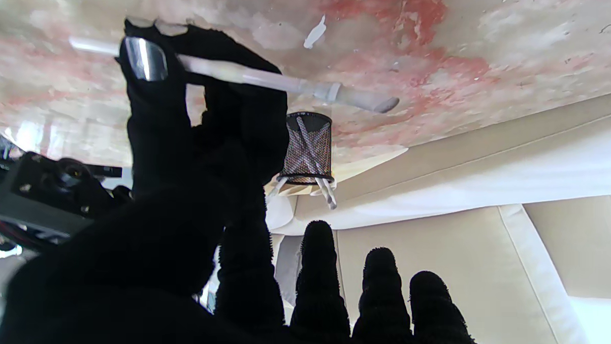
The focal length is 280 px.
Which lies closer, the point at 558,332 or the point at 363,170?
the point at 558,332

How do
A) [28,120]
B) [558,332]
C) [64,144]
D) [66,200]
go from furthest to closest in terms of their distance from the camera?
[64,144] > [28,120] > [558,332] > [66,200]

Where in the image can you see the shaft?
[285, 83]

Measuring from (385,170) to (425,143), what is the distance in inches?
3.51

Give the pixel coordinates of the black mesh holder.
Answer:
[306, 145]

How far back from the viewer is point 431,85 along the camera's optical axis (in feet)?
1.121

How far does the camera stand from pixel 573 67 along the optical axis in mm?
300

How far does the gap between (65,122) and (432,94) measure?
59.4 cm

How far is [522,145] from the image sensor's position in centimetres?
41.2

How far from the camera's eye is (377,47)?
269 millimetres

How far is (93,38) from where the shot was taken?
0.852ft

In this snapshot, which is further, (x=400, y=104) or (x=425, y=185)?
(x=425, y=185)

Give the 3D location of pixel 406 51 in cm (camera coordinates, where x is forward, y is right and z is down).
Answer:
(27.5, 9.9, -11.9)

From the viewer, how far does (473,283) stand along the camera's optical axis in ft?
1.365

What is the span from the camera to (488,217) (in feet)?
1.387

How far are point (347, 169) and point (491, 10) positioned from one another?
18.71 inches

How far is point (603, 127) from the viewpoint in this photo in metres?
0.344

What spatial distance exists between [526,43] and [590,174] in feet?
0.682

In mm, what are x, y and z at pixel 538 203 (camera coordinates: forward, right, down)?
(381, 328, 44)
